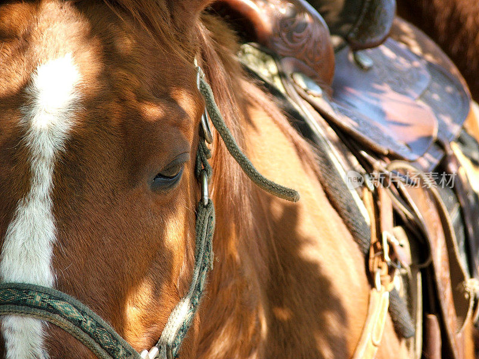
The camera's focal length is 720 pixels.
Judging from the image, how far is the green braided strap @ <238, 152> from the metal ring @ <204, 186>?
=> 5.6 centimetres
